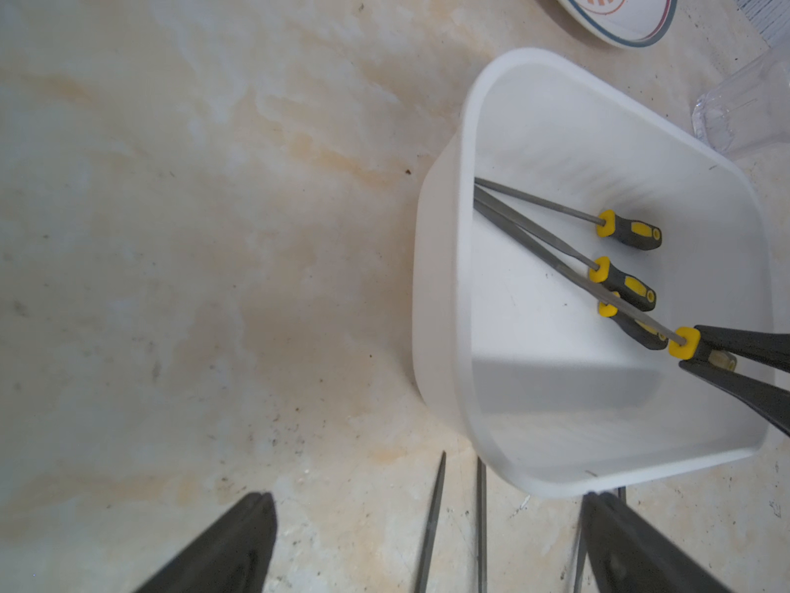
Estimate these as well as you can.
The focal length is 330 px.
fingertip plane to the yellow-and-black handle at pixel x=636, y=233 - 162 millimetres
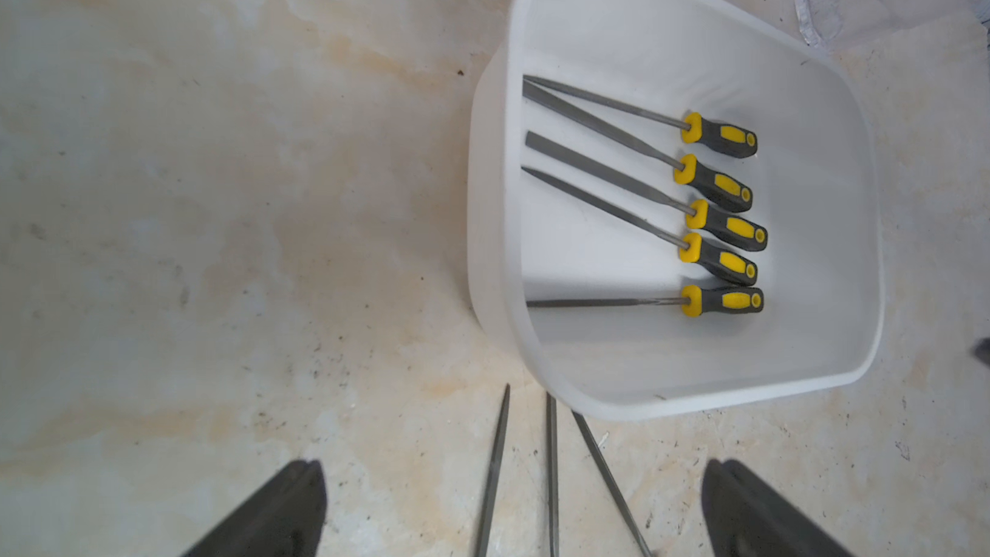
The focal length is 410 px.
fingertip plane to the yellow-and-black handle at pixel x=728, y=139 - 182 millimetres
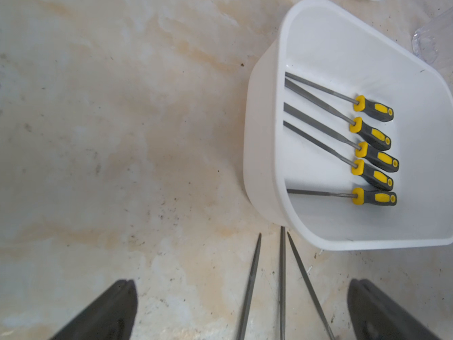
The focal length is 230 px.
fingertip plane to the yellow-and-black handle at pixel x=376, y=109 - 188 millimetres
